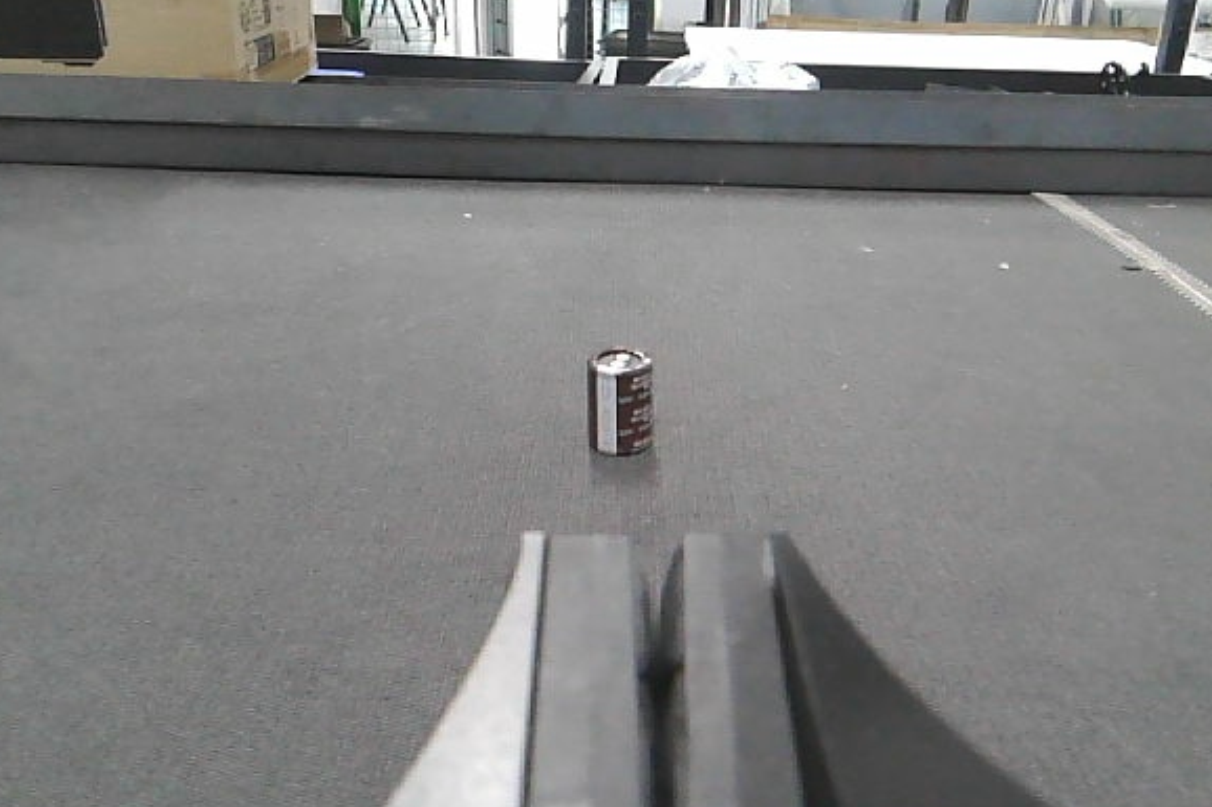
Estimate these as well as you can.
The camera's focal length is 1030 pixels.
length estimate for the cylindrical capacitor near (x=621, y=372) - 1.9 in
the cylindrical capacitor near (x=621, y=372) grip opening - 1.1 in
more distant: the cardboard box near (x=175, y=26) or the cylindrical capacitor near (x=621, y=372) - the cardboard box
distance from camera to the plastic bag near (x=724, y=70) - 64.7 in
